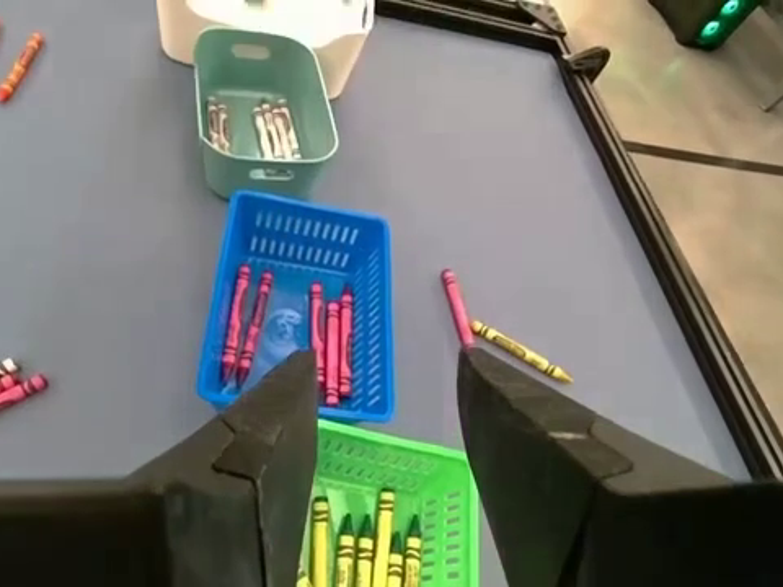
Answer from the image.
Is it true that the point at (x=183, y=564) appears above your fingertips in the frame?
no
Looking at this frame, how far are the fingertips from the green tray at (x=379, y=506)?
24.0 cm
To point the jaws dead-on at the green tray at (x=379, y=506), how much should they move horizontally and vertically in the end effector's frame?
right: 1.5 cm; down: 17.9 cm
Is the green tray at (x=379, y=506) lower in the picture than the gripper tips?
yes
